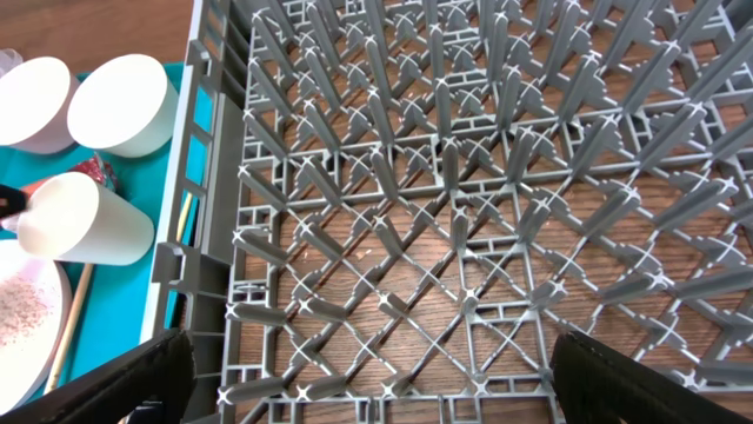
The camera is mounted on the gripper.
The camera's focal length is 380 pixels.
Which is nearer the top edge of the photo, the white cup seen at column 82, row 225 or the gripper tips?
the white cup seen at column 82, row 225
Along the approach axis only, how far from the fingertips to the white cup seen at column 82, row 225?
20.5 centimeters
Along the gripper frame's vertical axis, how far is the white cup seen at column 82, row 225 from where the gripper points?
7.0 centimeters down
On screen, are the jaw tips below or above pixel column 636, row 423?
above
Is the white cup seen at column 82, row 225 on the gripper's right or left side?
left
